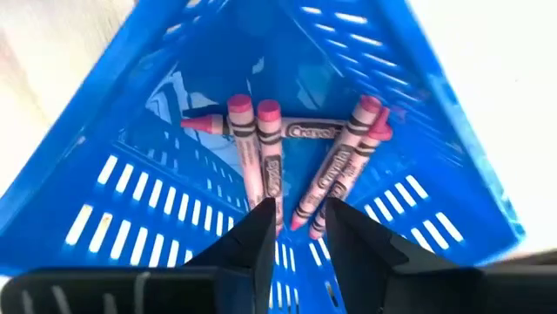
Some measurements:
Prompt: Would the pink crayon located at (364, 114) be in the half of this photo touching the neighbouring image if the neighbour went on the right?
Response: yes

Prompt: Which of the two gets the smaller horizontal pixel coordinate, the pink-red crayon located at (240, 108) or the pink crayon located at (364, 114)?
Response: the pink-red crayon

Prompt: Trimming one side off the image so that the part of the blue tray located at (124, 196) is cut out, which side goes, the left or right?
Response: left

